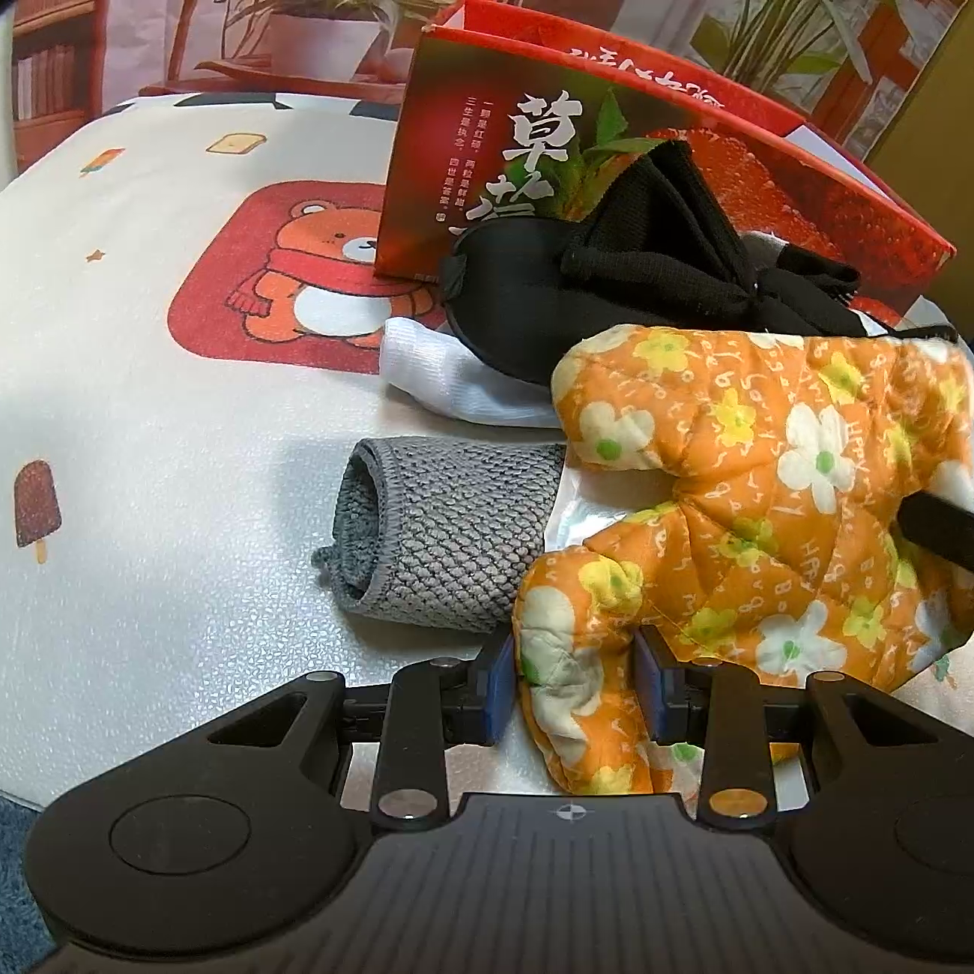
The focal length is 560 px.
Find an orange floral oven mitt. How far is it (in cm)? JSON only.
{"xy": [763, 510], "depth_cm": 15.3}
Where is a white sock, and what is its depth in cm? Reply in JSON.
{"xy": [464, 375], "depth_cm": 20.0}
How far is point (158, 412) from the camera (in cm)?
17.1
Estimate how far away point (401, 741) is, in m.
0.073
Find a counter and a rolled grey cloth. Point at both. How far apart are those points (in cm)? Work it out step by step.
Counter: at (134, 450), depth ≈ 15.9 cm
Rolled grey cloth: at (449, 533), depth ≈ 14.4 cm
Gap across the image ≈ 13.1 cm
Depth gap = 15.9 − 14.4 = 1.5 cm
Total distance = √(gap across the image² + depth gap²) = √(13.1² + 1.5²) = 13.2 cm
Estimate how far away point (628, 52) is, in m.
0.332
